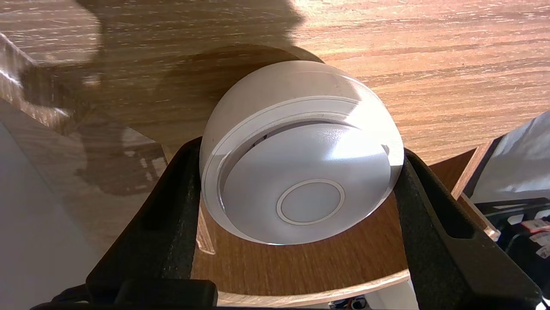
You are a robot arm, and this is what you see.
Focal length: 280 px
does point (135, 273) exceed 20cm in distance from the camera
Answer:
no
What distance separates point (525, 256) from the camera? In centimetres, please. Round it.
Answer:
I'd estimate 42cm.
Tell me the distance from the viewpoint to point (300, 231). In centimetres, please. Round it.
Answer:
The camera is 12cm from point (300, 231).
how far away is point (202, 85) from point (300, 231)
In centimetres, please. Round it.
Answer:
They're about 8cm apart.
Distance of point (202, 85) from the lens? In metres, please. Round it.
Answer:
I'd estimate 0.14m.
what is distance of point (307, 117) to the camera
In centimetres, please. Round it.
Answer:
Close to 9cm.
